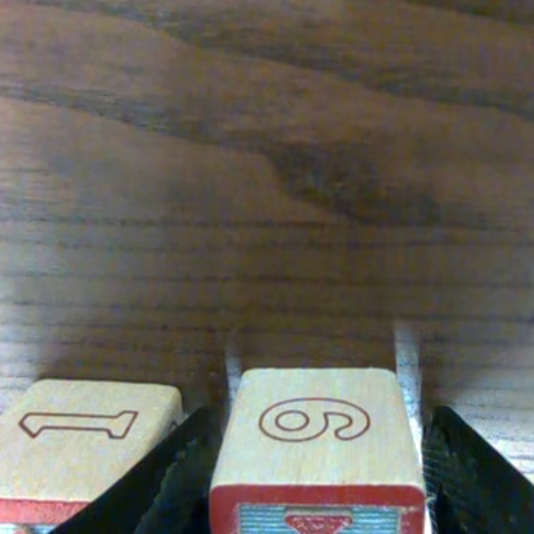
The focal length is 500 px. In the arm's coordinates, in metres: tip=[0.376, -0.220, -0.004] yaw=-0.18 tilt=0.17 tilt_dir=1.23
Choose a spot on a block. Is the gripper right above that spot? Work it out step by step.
Block: pixel (317, 472)
Spot straight below the gripper: (313, 423)
Offset right in the image: about 0.000 m
Offset up in the image: about 0.011 m, after correcting for the viewing angle (in raw pixels, the point is below the landing spot)
Image right, in the arm's axes = (cos(yaw), sin(yaw)) = (cos(-0.18), sin(-0.18)) = (0.984, -0.179)
Image up, in the arm's axes = (-sin(yaw), cos(yaw)) = (0.179, 0.984)
Move = offset right * image right + offset up * image up = 0.000 * (0.984, -0.179) + 0.011 * (0.179, 0.984) = (0.002, 0.011) m
New position = tip + move = (0.376, -0.220) + (0.002, 0.011) = (0.378, -0.209) m
Length of the move = sqrt(0.002^2 + 0.011^2) = 0.011 m
Lined up (within 0.02 m)? 0.011 < 0.02, so yes
